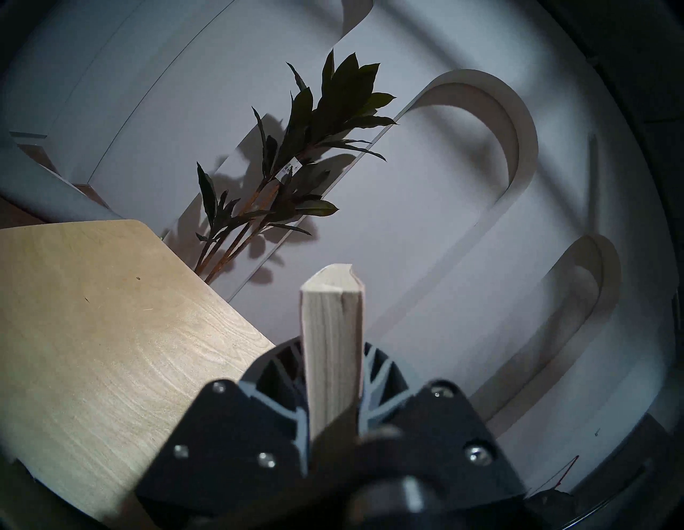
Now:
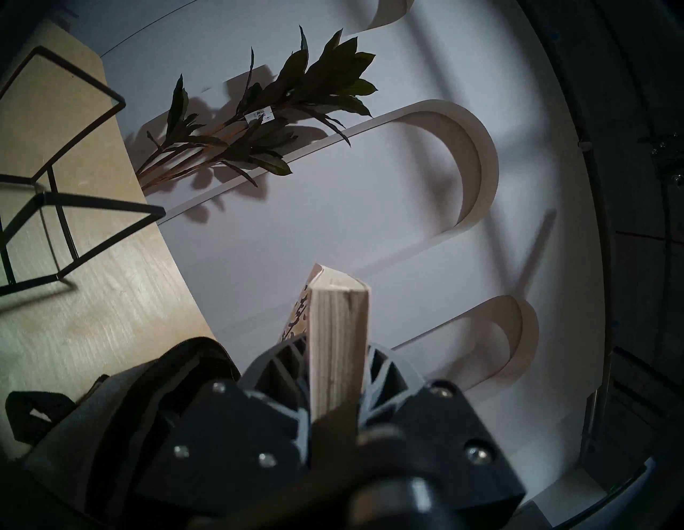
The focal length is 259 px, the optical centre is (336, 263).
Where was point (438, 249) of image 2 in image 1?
[504, 220]
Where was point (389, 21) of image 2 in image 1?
[364, 14]
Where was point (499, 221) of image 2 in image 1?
[551, 167]
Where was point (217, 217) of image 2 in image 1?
[280, 272]
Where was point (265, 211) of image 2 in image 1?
[320, 248]
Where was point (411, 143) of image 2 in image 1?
[436, 125]
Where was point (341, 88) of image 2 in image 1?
[357, 110]
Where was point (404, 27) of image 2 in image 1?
[381, 13]
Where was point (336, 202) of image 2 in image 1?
[384, 213]
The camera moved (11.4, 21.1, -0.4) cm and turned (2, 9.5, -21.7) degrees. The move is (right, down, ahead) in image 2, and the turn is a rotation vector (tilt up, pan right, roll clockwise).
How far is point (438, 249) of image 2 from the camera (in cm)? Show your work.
Match in image 1: (504, 220)
Lens distortion: too large to triangulate
Depth by eye ≈ 152.6 cm
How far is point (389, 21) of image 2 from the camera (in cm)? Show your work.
Match in image 1: (364, 14)
Lens distortion: too large to triangulate
Depth by eye ≈ 141.3 cm
